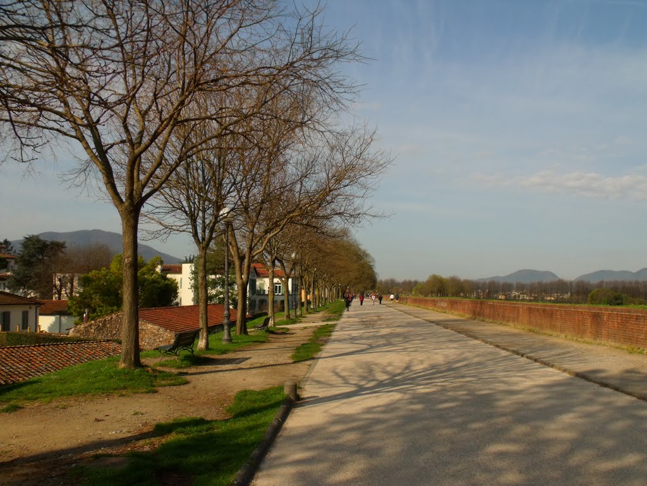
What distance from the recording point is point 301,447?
6582 millimetres

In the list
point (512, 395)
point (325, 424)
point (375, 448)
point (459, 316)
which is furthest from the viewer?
point (459, 316)

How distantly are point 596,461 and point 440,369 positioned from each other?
7375 mm

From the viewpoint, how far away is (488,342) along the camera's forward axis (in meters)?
19.7

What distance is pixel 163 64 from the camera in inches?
409

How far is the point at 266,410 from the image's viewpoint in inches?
337

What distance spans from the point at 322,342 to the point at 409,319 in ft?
56.9

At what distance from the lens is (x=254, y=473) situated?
18.7ft

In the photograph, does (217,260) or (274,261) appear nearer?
(274,261)

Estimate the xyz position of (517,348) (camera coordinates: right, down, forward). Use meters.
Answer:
(5.73, 3.10, 17.55)

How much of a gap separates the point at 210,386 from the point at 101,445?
4.40 meters

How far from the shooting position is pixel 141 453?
6.20 metres

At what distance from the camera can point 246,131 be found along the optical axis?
10906mm

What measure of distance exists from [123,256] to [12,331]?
34.6m

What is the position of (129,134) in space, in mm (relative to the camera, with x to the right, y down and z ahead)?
(-3899, -2175, 11945)

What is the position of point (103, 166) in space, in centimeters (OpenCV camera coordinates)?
(-424, -148, 1149)

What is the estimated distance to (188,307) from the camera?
4119cm

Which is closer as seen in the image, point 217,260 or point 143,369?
point 143,369

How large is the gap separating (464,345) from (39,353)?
13145 millimetres

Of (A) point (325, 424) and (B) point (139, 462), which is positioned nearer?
(B) point (139, 462)

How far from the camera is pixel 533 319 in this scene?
2473 cm

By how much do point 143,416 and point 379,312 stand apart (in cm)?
4299

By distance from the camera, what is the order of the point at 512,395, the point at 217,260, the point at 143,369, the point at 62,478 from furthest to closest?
the point at 217,260, the point at 143,369, the point at 512,395, the point at 62,478
